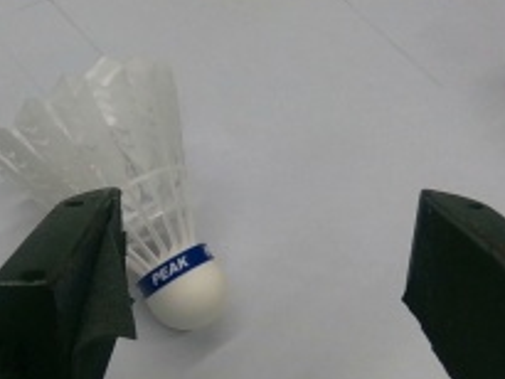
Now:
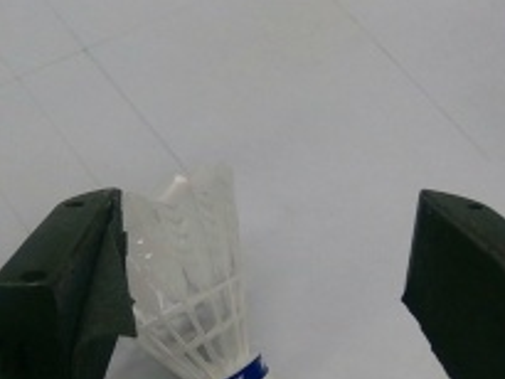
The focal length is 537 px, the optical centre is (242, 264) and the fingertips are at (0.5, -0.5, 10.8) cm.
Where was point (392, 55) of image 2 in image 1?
out of view
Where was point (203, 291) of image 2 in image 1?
[143, 173]
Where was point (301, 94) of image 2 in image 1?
[255, 33]
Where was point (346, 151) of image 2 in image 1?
[298, 83]
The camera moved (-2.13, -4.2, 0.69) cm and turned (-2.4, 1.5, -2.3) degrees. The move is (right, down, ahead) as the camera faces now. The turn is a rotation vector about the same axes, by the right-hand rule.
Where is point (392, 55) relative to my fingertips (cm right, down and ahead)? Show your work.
Same point in image 1: out of view, so can't triangulate
Depth by eye ≈ 25.6 cm
Right of the camera = (x - centre x) × depth / focal length = (392 - 242) × 25.6 / 537 = 7.2 cm
Down from the camera = (y - centre y) × depth / focal length = (55 - 264) × 25.6 / 537 = -10.0 cm
Offset = (right, down, depth) - fingertips = (7.2, -10.0, 25.6) - (0.5, -0.5, 10.8) = (6.7, -9.5, 14.8) cm
If I closed now, would that point be between the fingertips? no
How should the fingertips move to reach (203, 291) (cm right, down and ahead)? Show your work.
Same point in image 1: (143, 173)
Lens distortion: small
Without the rotation = (143, 173) rotated by (2.4, -1.5, 2.3) degrees = (132, 145)
Parallax in y = 145 - 291 = -146 px
Pixels from centre = 145 - 264 = -119 px
Depth = (focal length × move down - pixels from centre × move ahead) / parallax = (537 × (-4.2) - (-119) × 0.69) / (-146) = (-2255.4 - (-82.11)) / (-146) = -2173.29 / (-146) = 14.9 cm
Right of the camera = (x - centre x) × depth / focal length = (203 - 242) × 14.9 / 537 = -1.1 cm
Down from the camera = (y - centre y) × depth / focal length = (291 - 264) × 14.9 / 537 = 0.7 cm
Offset = (right, down, depth) - fingertips = (-1.1, 0.7, 14.9) - (0.5, -0.5, 10.8) = (-1.6, 1.2, 4.1) cm
If I closed now, would that point be between the fingertips? no
